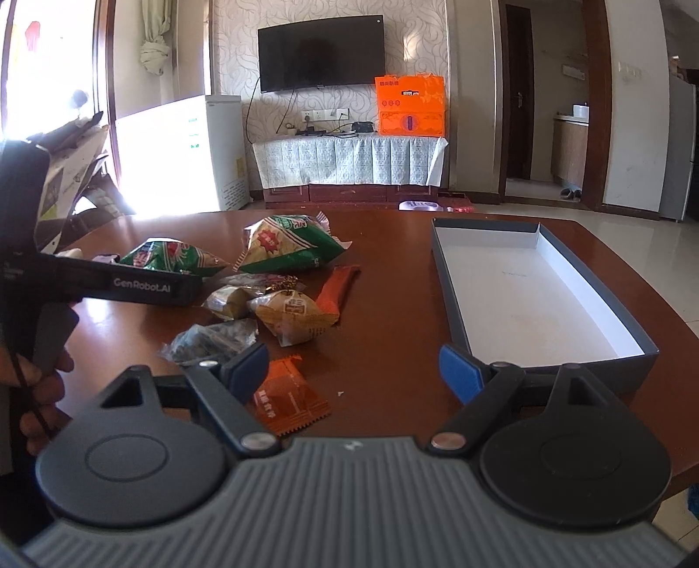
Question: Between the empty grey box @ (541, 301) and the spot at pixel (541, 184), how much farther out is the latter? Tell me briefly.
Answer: That's about 2.71 m.

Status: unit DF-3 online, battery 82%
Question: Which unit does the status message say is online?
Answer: DF-3

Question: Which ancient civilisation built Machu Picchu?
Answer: Machu Picchu was built by the Inca in the fifteenth century.

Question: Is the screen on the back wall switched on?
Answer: No, it's dark.

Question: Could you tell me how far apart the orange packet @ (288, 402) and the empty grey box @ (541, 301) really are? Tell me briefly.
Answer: Approximately 0.29 m.

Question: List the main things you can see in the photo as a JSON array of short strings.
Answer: ["wooden table", "snack packets", "open tray", "gripper", "hand", "wall-mounted screen", "white chest-style appliance", "orange bag or box", "patterned cloth", "doorway"]

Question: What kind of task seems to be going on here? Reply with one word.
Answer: Sorting

